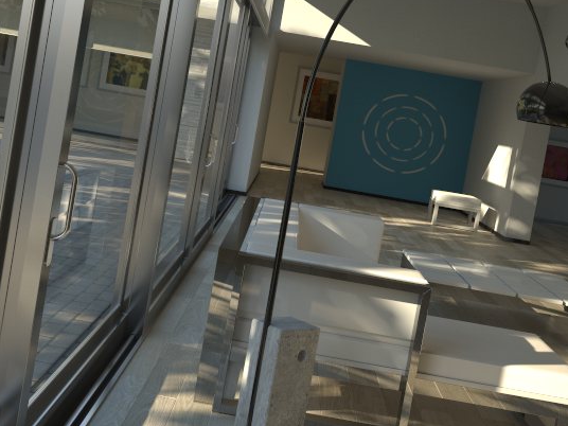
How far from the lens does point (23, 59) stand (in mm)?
2628

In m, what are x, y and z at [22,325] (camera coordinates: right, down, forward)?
(-0.76, 0.33, 2.76)

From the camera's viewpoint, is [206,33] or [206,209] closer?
[206,33]

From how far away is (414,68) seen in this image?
15028 mm

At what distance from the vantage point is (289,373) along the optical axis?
133 inches

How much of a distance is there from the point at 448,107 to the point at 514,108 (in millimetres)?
2681

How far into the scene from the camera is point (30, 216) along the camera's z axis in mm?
2728

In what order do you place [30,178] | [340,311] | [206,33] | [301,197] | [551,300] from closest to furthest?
[30,178]
[340,311]
[206,33]
[551,300]
[301,197]

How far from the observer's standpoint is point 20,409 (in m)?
2.81

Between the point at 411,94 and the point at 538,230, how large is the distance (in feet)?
9.82

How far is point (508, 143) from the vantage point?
13.0m

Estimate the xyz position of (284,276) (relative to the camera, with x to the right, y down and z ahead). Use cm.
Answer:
(0, 25, 382)

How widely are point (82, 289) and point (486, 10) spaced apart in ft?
31.1

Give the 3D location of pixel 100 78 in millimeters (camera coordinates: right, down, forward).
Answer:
(-643, -468, 3252)

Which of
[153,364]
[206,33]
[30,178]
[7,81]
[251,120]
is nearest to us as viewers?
[7,81]

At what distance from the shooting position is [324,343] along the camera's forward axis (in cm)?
385

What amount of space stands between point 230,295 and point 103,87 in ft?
3.34

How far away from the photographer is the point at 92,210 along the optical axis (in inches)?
140

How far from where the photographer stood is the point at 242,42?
27.0ft

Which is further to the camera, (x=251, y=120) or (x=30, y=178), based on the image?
(x=251, y=120)

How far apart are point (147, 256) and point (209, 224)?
3.71 meters

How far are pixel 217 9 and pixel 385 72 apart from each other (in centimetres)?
988

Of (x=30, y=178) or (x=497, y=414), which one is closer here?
(x=30, y=178)
